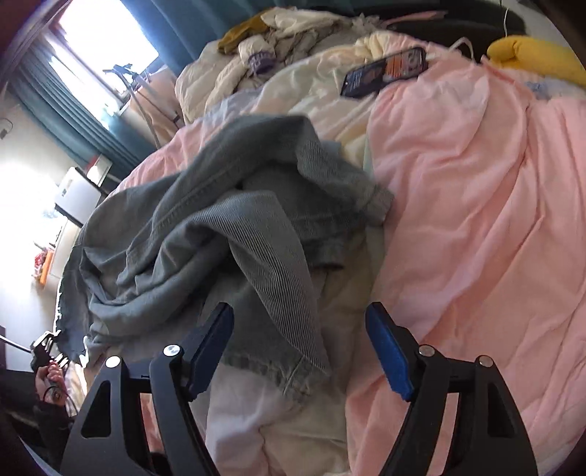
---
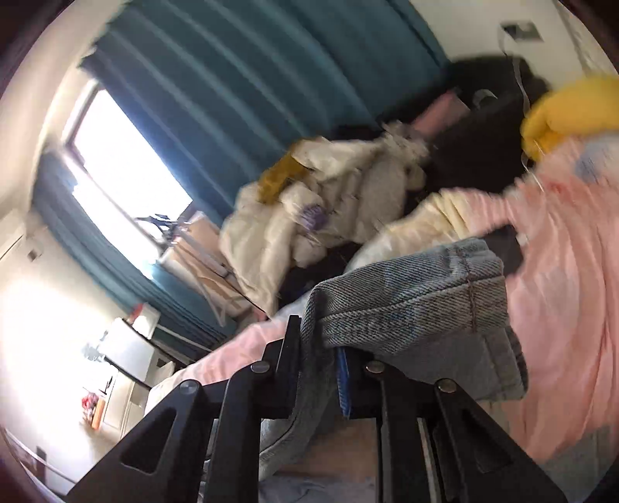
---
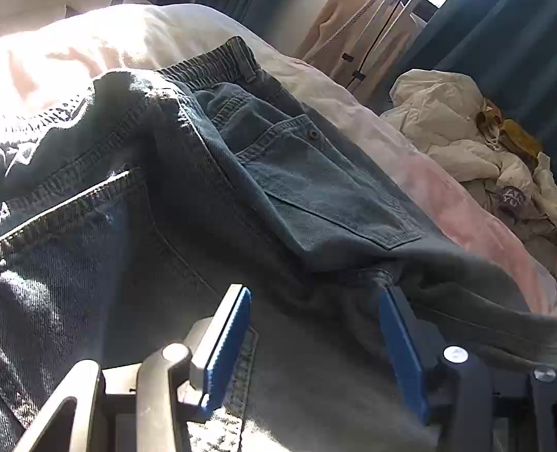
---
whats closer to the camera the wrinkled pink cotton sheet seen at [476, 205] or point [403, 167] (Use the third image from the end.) wrinkled pink cotton sheet seen at [476, 205]
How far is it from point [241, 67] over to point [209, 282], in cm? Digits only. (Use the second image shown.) 132.4
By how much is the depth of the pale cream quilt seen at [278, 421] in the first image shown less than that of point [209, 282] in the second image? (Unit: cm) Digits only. 134.6
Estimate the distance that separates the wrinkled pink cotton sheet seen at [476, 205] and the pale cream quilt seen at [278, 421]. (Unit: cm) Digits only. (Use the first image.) 21.5
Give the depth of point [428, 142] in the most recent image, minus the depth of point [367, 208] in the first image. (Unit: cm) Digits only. 69.4
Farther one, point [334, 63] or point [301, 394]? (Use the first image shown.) point [334, 63]
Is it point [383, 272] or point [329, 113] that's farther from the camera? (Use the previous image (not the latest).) point [329, 113]
